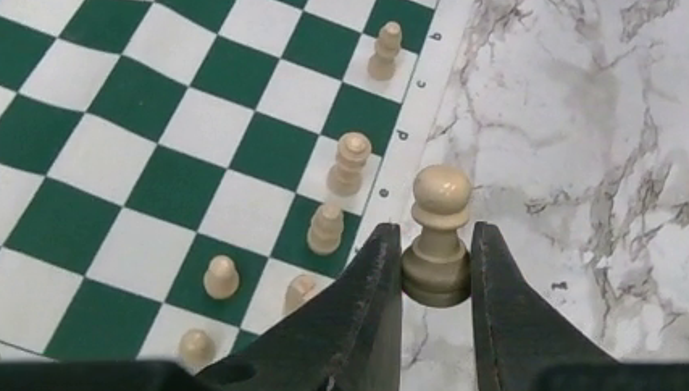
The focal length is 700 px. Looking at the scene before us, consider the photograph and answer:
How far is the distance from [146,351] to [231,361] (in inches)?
10.75

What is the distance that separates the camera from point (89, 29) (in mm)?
398

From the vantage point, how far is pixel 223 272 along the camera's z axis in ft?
1.096

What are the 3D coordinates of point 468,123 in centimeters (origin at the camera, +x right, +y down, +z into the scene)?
(7.4, -4.3, 40.8)

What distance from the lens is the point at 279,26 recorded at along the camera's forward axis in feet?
1.361

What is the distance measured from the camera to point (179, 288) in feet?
1.155

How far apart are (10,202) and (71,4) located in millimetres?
117

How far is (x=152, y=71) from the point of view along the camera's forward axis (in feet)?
1.289

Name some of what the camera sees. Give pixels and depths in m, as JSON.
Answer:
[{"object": "board", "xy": [154, 102], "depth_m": 0.386}]

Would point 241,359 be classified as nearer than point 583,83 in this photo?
Yes

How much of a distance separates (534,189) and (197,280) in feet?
0.616

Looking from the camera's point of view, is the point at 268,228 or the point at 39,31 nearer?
the point at 268,228

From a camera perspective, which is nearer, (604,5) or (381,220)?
(381,220)

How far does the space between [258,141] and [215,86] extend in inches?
1.58

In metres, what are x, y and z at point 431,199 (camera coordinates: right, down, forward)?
(0.017, 0.001, 0.133)

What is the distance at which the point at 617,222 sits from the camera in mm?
393

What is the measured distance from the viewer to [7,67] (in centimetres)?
38.6

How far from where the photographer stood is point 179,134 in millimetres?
382
